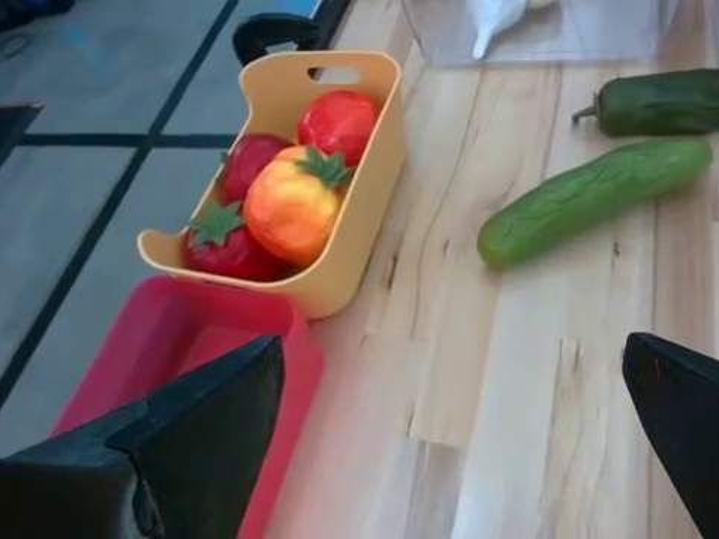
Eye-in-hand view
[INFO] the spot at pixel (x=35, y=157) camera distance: 221.5 cm
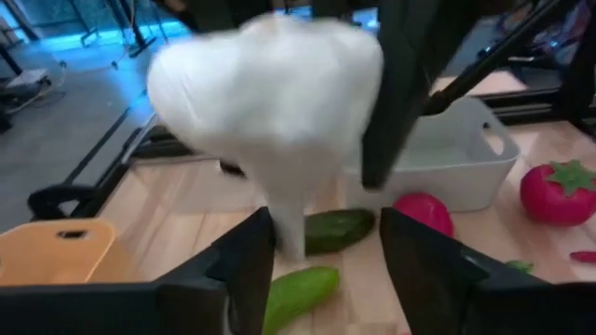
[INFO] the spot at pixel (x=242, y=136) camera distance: 6.8 cm
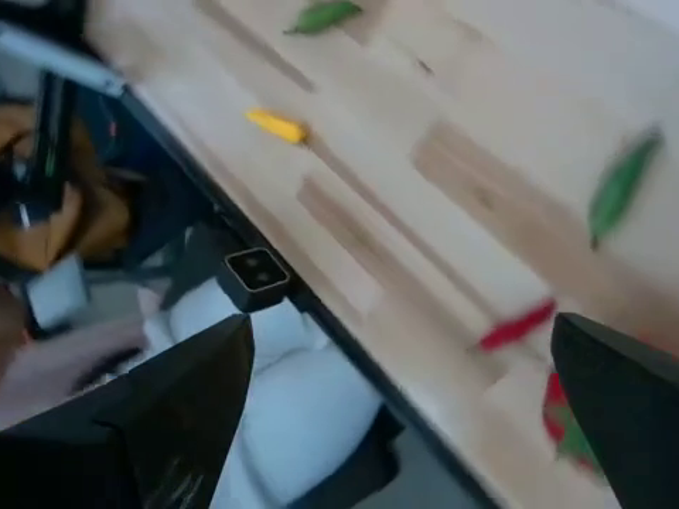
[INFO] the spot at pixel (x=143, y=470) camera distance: 6.4 cm
